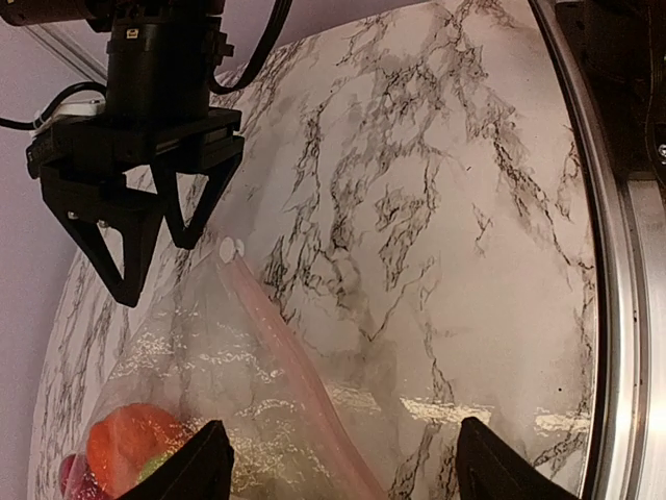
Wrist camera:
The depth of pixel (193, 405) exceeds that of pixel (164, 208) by 10 cm.
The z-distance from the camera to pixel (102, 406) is 30 cm.
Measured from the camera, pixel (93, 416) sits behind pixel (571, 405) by 17 cm.
